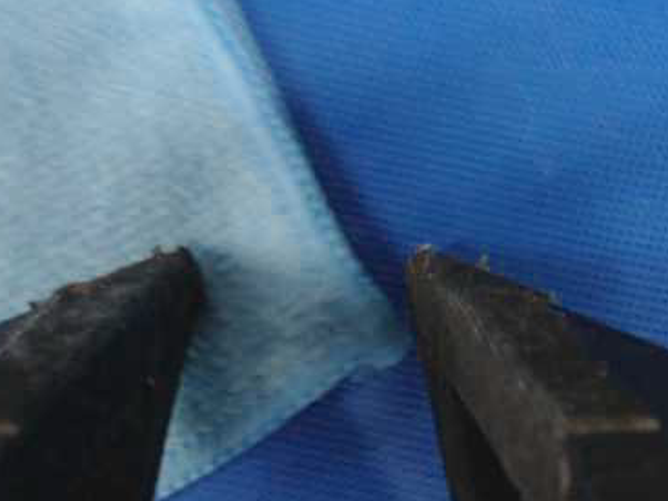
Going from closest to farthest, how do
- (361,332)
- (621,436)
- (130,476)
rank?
(621,436) < (130,476) < (361,332)

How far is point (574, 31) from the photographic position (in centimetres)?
17.3

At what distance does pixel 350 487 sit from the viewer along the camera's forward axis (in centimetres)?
16.3

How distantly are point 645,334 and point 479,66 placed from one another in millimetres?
45

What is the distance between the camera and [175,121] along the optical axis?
16.9 cm

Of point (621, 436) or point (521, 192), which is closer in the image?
point (621, 436)

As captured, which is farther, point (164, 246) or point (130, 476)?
point (164, 246)

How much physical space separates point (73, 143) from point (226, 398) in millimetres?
42

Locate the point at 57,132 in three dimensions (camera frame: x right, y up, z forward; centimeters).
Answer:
(-3.9, 1.7, 16.8)

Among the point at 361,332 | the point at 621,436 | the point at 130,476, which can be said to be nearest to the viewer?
the point at 621,436

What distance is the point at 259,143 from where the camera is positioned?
0.169m

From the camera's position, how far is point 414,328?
160mm

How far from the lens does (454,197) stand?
0.556ft

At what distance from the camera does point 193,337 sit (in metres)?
0.164

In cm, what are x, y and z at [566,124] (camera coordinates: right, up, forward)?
(3.4, 1.8, 17.2)

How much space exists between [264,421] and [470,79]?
0.057 m

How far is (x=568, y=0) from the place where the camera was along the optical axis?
174 millimetres

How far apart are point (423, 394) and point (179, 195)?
0.044 meters

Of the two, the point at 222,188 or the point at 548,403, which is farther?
the point at 222,188

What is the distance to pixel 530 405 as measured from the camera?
0.099m

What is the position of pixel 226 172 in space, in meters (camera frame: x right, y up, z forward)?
(-0.015, 0.011, 0.168)

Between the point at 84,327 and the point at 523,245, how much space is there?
73 mm

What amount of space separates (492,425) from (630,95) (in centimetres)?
7.6
